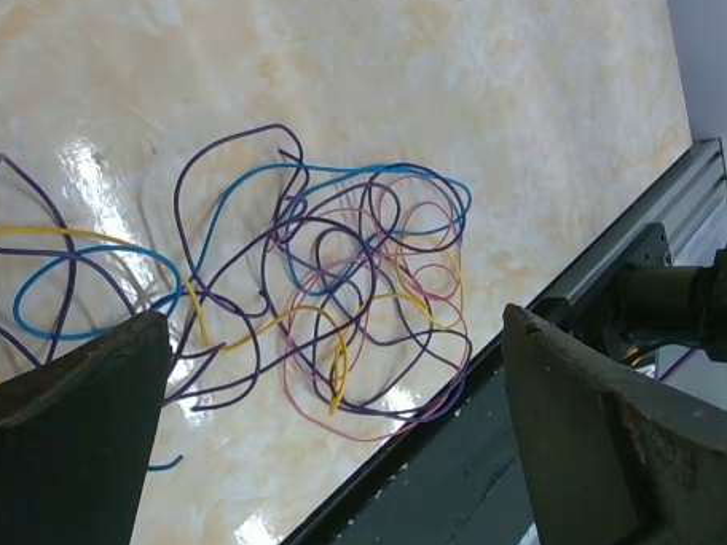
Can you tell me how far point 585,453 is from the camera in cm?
10.0

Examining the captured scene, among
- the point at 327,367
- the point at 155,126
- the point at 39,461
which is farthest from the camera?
the point at 327,367

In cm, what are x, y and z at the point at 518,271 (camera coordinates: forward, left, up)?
(44.3, -10.8, 0.1)

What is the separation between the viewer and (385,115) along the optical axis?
1.139ft

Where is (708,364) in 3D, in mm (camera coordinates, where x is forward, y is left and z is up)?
(700, -375, -99)

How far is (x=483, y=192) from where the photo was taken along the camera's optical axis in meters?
0.413

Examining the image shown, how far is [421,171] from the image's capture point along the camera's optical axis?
1.206 ft

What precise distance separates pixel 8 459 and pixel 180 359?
0.190 metres

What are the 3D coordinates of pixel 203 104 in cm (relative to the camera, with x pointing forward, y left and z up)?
(26.6, 7.0, 7.4)

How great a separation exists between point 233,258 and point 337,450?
0.399 ft

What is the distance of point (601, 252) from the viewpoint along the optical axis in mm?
527

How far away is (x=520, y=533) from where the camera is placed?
1.425 feet

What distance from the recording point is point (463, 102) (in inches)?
15.59

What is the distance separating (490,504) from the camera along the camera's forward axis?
1.346 ft

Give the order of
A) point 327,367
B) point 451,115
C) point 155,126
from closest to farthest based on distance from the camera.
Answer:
point 155,126
point 327,367
point 451,115

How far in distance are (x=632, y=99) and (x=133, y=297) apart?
499 mm

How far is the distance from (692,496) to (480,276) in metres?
0.344

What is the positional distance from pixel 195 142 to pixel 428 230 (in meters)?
0.159

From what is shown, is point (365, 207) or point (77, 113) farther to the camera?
point (365, 207)

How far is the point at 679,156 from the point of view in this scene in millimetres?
659

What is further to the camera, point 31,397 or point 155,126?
point 155,126

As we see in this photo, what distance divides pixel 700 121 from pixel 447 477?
56.9 centimetres

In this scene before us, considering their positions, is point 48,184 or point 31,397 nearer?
point 31,397
